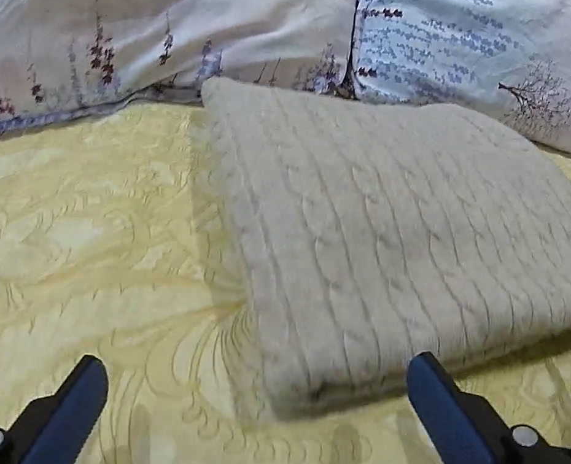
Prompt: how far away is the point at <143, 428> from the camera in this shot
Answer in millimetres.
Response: ~119 mm

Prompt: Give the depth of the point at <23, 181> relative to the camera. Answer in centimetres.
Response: ~22.4 cm

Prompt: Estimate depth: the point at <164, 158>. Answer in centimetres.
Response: ~24.9 cm

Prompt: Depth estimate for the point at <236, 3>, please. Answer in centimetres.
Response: ~28.2 cm

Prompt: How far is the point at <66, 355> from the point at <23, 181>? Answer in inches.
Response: ~6.2 in

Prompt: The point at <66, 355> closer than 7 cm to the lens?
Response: No

